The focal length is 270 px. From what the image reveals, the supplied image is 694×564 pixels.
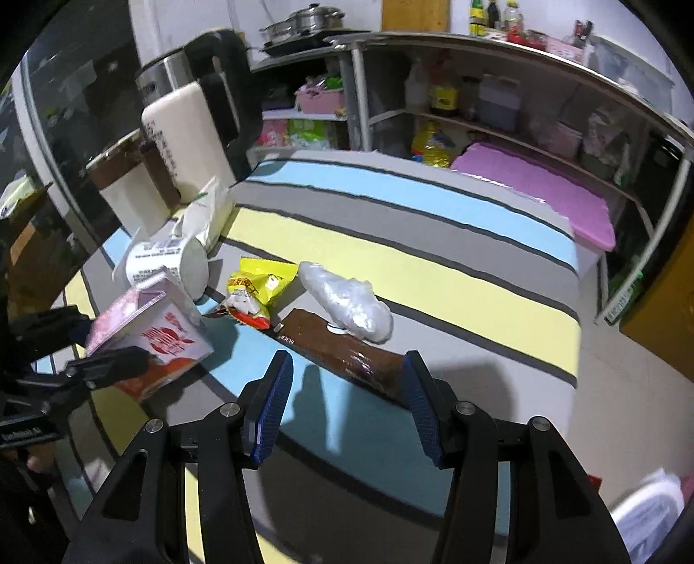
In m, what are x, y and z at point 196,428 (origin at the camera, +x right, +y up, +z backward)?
(-0.049, -0.045, -0.070)

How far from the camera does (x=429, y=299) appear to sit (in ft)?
0.55

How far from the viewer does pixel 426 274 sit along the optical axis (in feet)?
0.59

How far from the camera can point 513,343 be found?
13.8 centimetres

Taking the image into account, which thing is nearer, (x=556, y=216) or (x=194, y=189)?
(x=556, y=216)

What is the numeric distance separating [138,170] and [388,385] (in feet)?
1.12

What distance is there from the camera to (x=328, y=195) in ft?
0.85

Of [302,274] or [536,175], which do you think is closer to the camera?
[302,274]

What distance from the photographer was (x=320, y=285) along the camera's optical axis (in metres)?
0.16

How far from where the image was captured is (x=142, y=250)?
16.2 cm

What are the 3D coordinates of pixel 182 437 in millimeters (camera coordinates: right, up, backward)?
(-52, -47, -65)

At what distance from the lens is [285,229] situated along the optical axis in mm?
232

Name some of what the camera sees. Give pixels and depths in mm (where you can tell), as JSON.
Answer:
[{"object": "yellow snack bag", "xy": [256, 286], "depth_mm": 156}, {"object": "brown wrapper", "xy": [347, 354], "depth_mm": 144}, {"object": "white bin", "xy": [651, 508]}, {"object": "clear plastic bag", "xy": [347, 302]}]

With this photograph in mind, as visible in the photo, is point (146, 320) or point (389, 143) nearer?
point (146, 320)

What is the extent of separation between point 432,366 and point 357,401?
4.5 centimetres

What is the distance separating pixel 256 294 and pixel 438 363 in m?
0.11

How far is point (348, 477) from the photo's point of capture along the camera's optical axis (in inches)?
4.22
